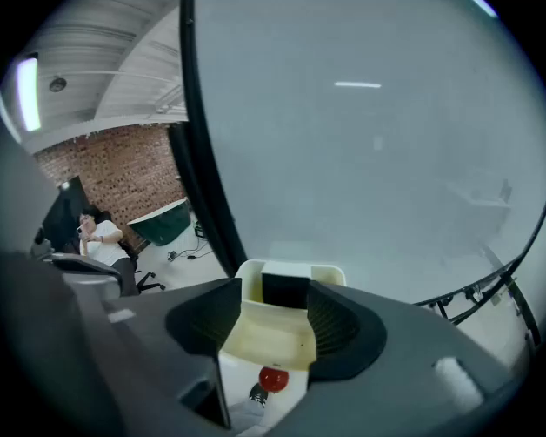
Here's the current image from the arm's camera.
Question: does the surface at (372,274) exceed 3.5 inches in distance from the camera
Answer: Yes.

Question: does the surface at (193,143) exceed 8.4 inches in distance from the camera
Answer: No.

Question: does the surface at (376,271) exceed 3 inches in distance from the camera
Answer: Yes.

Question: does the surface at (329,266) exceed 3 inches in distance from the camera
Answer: Yes.

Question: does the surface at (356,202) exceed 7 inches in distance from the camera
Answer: No.

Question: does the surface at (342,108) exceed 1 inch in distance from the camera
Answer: Yes.

